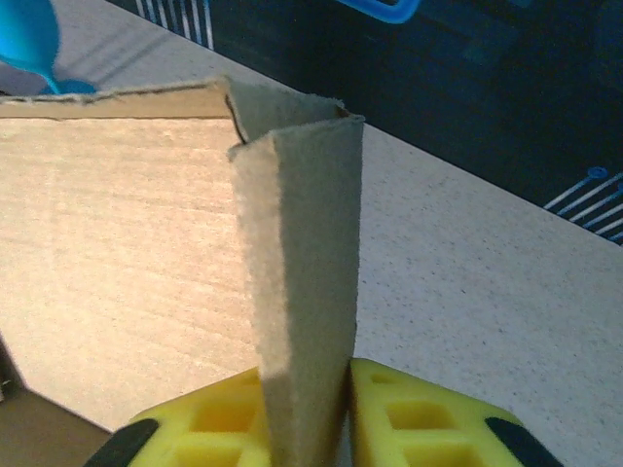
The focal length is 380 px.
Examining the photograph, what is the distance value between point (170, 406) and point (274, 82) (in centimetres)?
51.5

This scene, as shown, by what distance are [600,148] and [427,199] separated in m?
0.184

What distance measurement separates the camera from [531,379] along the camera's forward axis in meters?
0.411

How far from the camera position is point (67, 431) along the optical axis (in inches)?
7.15

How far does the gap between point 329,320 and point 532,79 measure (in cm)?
40.0

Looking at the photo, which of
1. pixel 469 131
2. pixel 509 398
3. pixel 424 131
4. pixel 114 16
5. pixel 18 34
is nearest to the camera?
pixel 18 34

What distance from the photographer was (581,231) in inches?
19.44

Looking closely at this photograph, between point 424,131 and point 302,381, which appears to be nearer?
point 302,381

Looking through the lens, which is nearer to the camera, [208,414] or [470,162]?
[208,414]

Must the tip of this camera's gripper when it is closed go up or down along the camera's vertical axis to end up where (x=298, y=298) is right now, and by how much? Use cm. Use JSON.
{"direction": "up", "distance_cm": 2.5}

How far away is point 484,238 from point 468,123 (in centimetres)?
14.1

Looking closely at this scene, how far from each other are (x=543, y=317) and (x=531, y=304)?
0.064ft

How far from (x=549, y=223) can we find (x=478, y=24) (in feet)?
0.904

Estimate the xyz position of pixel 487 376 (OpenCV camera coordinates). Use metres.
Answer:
(0.187, 0.149, 0.407)

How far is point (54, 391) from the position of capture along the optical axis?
185mm

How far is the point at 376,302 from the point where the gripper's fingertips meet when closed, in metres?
0.338

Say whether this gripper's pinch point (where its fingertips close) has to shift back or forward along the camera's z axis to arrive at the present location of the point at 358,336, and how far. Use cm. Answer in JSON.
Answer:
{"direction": "forward", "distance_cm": 31.2}

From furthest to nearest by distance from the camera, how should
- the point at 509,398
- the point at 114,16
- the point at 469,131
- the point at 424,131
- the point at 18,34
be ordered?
the point at 114,16 → the point at 424,131 → the point at 469,131 → the point at 509,398 → the point at 18,34

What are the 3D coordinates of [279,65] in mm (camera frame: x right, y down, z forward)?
(-43, -225, 498)

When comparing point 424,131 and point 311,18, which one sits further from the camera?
point 424,131

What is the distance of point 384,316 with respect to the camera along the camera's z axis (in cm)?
41.6

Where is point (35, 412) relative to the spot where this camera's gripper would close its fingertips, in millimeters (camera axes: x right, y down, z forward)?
(-140, 52, 95)

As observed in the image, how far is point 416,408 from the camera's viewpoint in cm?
7.1

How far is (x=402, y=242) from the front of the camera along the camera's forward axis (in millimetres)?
453

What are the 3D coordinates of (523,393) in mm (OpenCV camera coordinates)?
(225, 168, 405)

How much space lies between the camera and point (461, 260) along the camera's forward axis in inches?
17.90

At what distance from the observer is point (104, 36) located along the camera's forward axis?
512 mm
